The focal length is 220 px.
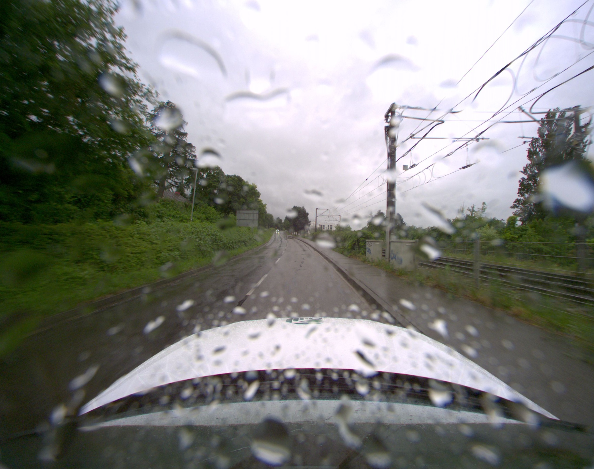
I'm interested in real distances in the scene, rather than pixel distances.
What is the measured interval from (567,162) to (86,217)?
7941 cm

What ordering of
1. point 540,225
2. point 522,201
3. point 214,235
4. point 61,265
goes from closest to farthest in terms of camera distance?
1. point 61,265
2. point 214,235
3. point 540,225
4. point 522,201

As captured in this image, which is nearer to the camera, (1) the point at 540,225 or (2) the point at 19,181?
(2) the point at 19,181

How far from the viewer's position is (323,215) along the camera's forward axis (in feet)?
161

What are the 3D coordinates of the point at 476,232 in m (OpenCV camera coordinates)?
(22.94, -0.11, 29.16)

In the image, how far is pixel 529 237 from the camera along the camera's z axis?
81.9 ft

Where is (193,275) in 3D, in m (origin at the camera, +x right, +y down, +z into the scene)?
(-4.34, 1.68, 8.99)

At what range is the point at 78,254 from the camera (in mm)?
6685

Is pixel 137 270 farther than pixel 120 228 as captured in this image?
No

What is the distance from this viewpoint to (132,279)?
21.3 feet

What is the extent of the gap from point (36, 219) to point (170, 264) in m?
7.07

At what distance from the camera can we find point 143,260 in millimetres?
8023

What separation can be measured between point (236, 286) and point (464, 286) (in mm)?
5936

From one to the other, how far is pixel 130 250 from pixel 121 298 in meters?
3.17

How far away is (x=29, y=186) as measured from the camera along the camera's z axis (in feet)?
17.8

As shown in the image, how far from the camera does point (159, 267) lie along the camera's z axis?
8106mm

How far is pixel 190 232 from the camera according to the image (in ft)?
41.5

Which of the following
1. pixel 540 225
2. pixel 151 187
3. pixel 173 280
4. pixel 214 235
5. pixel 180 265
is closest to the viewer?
pixel 173 280

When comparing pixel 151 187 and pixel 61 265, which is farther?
pixel 151 187

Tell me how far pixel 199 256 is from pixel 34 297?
708cm

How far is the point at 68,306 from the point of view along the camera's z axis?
4.41 m

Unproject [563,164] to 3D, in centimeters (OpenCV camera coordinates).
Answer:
(5686, -1461, 4809)

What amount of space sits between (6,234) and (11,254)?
2.54 feet
